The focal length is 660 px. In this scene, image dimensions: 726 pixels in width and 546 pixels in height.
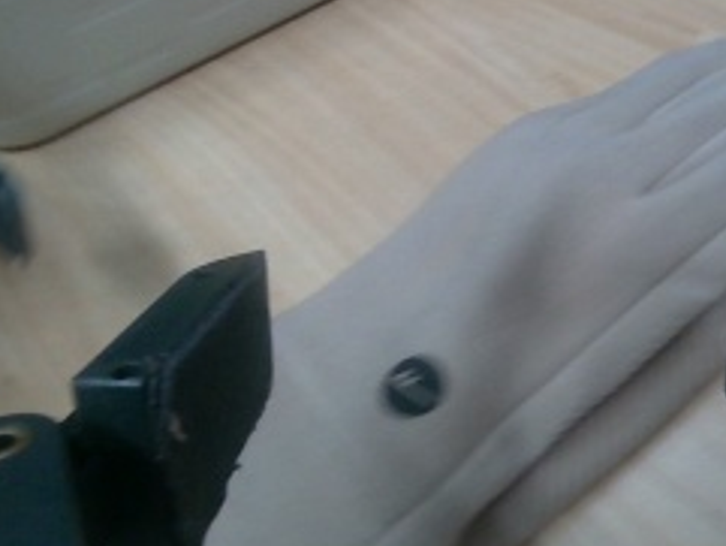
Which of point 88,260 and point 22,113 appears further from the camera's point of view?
point 22,113

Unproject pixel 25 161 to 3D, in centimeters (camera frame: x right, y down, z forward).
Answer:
(-14.5, -4.8, 29.9)

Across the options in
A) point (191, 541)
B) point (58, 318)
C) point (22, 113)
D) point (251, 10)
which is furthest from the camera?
point (251, 10)

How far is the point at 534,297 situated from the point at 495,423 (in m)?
0.034

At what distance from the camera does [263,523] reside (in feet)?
0.526

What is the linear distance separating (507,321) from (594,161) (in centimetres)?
5.2

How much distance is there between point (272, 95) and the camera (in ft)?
0.955

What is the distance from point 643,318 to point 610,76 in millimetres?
131

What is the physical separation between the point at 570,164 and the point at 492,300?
0.045m

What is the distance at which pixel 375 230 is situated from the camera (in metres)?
0.226

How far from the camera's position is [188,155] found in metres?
0.277

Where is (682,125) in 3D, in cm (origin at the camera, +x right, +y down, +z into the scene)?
(8.8, -4.1, 17.1)

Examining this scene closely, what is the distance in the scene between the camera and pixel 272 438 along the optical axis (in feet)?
0.565

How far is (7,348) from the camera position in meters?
0.231

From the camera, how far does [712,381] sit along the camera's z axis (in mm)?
163

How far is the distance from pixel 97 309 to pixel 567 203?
0.524 ft

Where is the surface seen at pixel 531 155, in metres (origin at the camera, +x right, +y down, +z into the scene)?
(0.048, -0.033, 0.180)

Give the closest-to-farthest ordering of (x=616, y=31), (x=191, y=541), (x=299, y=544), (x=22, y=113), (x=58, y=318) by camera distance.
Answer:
(x=191, y=541), (x=299, y=544), (x=58, y=318), (x=616, y=31), (x=22, y=113)

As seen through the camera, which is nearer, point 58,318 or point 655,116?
point 655,116

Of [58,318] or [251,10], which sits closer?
[58,318]

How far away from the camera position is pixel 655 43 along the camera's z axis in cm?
25.7

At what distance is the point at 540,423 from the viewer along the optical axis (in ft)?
0.486

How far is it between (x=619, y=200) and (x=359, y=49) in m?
0.172
